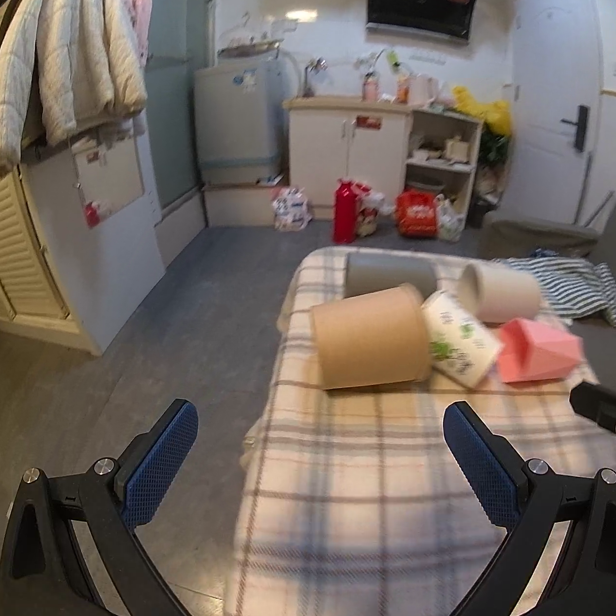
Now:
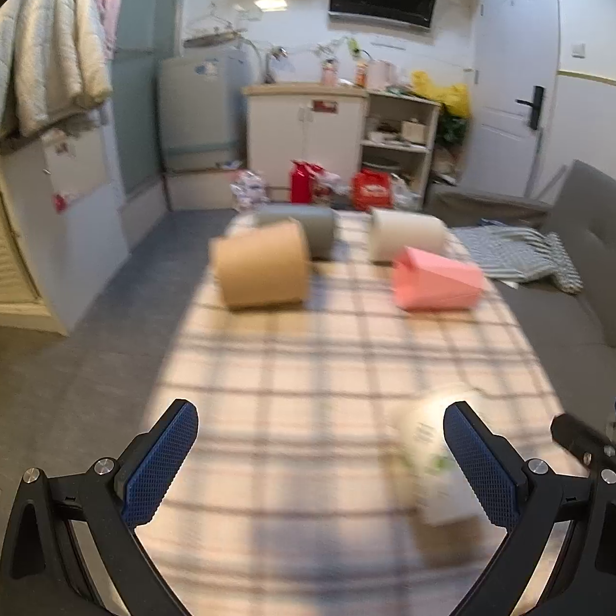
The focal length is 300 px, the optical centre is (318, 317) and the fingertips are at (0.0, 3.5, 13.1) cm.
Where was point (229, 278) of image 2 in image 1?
[331, 357]
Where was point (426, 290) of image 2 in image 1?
[536, 367]
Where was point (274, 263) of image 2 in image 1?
[388, 341]
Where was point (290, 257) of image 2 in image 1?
[407, 336]
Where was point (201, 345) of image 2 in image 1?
[295, 439]
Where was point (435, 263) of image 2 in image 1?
[544, 338]
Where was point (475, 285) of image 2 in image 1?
[575, 357]
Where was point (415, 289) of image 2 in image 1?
[523, 365]
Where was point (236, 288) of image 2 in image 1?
[339, 369]
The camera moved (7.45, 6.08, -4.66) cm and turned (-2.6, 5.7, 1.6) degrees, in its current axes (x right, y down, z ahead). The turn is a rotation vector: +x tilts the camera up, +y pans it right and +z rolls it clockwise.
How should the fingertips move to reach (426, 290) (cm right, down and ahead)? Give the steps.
Same point in image 1: (536, 367)
Lens distortion: too large to triangulate
Depth by eye: about 30.2 cm
Right of the camera: about 11.3 cm
Down from the camera: about -2.9 cm
Offset = (right, down, depth) - fingertips = (11.3, -2.9, 30.2) - (0.0, 3.5, 13.1) = (11.3, -6.4, 17.1) cm
Between the fingers? no
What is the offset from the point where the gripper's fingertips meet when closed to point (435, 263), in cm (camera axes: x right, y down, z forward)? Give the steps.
Same point in image 1: (544, 338)
Lens distortion: too large to triangulate
Depth by eye: about 30.2 cm
Right of the camera: about 12.5 cm
Down from the camera: about -5.8 cm
Offset = (right, down, depth) - fingertips = (12.5, -5.8, 30.2) - (0.0, 3.5, 13.1) = (12.5, -9.3, 17.1) cm
Between the fingers? no
